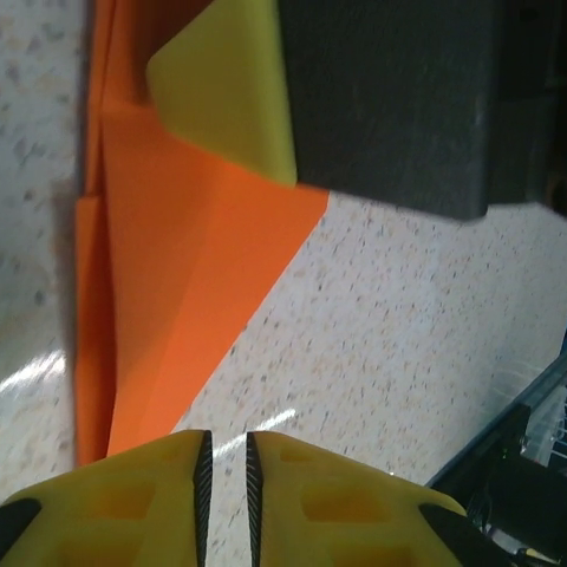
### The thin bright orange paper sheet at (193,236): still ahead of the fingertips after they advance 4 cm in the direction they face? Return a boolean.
True

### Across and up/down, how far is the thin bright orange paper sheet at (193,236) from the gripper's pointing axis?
1.1 cm left, 2.6 cm up.

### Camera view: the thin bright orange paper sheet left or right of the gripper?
Left.

